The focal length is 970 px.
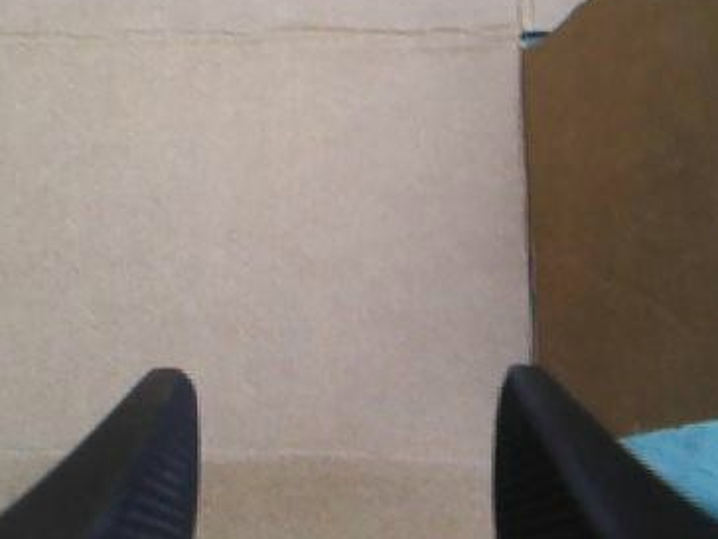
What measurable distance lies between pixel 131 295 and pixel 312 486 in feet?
0.21

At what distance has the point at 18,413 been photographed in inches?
9.32

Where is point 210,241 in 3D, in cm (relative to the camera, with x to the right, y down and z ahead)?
(-3.7, -0.7, 23.9)

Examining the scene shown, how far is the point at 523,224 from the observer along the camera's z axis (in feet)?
0.78

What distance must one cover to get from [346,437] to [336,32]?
3.89 inches

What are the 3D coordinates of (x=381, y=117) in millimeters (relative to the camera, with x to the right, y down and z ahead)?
(6, -38, 239)

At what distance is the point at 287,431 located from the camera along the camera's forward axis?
9.29 inches

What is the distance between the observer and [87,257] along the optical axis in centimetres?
23.9

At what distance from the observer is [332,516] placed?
0.23 m

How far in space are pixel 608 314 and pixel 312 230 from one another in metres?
0.07

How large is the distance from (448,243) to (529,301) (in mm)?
23

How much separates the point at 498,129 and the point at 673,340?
79 millimetres

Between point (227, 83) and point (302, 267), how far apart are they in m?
0.05

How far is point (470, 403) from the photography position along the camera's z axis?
23.6 centimetres

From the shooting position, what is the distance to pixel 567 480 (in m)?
0.09

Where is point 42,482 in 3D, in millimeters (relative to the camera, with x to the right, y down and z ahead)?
(-29, 20, 92)

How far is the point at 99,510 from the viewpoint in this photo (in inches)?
3.44

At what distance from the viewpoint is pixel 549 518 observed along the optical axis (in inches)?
3.94
